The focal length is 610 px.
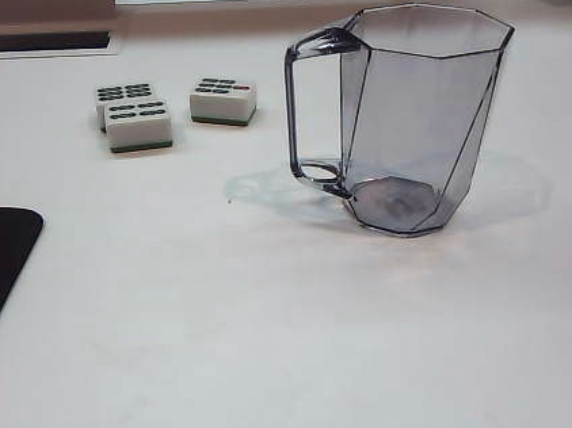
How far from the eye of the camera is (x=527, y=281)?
31.6cm

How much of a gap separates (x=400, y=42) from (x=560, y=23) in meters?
0.386

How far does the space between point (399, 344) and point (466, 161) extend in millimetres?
102

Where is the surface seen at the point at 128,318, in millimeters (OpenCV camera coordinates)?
(-75, 50, 286)

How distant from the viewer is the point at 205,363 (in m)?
0.264

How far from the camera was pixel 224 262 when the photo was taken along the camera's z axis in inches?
12.74

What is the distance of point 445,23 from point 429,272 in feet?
0.422

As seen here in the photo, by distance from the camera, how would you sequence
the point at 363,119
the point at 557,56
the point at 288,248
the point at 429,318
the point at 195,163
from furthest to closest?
the point at 557,56, the point at 195,163, the point at 288,248, the point at 363,119, the point at 429,318

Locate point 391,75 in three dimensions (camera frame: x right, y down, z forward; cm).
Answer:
(4.7, -6.3, 29.0)

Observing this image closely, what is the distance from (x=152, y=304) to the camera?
295 mm

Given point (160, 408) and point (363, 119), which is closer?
point (160, 408)

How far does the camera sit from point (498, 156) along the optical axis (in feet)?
1.382

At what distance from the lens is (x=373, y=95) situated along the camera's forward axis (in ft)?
0.987

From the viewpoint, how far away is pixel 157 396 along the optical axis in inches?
9.78

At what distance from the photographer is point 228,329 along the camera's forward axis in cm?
28.2

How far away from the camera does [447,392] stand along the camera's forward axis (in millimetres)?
256

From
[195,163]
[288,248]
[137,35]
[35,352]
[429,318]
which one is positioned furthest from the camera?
[137,35]

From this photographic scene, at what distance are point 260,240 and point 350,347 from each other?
0.090m

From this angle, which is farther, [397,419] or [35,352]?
[35,352]

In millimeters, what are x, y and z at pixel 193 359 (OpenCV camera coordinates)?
(-41, 64, 266)

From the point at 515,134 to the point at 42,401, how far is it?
1.162ft

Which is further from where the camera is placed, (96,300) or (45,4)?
(45,4)

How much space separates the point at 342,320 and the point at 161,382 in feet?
0.292
